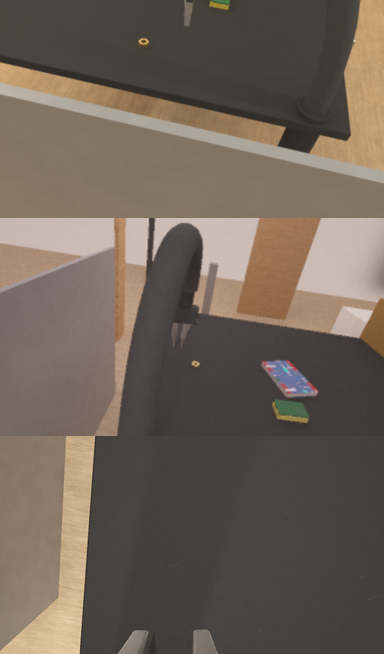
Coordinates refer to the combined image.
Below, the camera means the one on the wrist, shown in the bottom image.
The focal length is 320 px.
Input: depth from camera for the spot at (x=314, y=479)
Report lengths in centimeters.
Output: around 25.4 centimeters
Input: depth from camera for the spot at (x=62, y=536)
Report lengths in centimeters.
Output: around 105.2 centimeters
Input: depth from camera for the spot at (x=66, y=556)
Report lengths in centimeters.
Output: around 107.0 centimeters
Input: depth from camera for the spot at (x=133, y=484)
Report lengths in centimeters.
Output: around 26.2 centimeters
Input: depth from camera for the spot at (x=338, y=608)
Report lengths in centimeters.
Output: around 28.1 centimeters
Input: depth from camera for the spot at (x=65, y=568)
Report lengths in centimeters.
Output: around 108.1 centimeters
